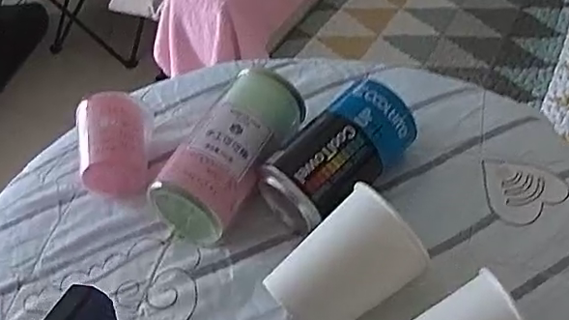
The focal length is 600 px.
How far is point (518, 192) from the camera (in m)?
0.441
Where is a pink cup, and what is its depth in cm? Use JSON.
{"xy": [114, 142], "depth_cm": 45.1}
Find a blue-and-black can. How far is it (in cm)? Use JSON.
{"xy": [339, 155], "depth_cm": 41.5}
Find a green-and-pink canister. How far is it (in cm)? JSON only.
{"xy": [223, 160], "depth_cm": 41.8}
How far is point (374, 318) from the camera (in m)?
0.381
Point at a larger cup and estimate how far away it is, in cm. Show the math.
Pixel: (349, 266)
Opposite edges: (311, 233), (381, 303)
Size in pixels = √((381 − 311)² + (303 − 233)²) = 99 px
True size ≈ 6.2 cm
Depth = focal length × true size ÷ size in pixels = 600 × 6.2 ÷ 99 = 37.6 cm
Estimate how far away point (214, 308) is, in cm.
39.4
